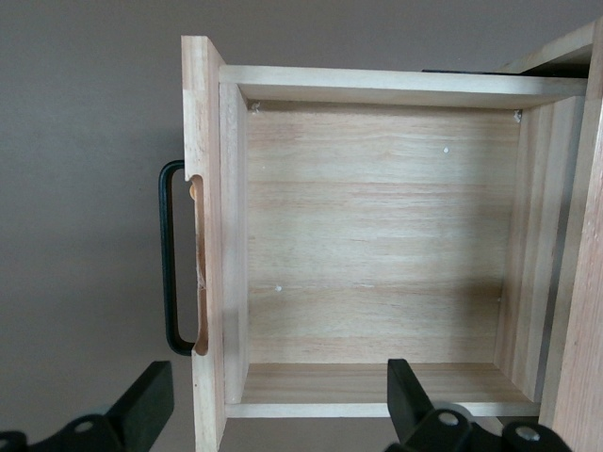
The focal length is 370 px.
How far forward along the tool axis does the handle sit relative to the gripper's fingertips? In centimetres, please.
14 centimetres
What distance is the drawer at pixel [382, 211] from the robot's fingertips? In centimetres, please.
22 centimetres
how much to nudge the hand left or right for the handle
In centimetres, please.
Left 9 centimetres
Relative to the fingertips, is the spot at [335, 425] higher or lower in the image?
Lower
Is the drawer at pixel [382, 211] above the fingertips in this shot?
Yes
